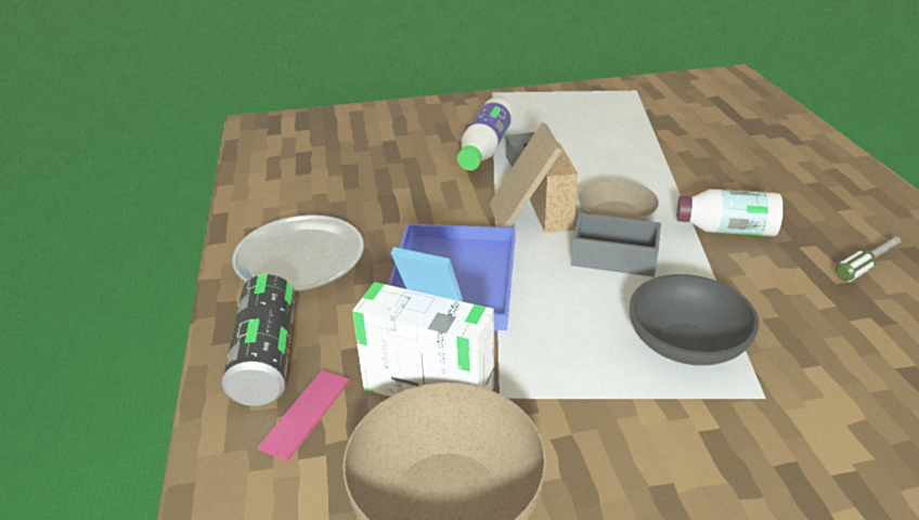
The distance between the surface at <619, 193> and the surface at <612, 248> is 143 millimeters.
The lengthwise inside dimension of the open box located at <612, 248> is 84 millimeters.
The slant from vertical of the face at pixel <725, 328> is 58°.
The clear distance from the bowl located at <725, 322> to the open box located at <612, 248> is 44 millimeters.
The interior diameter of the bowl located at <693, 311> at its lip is 110 millimeters.
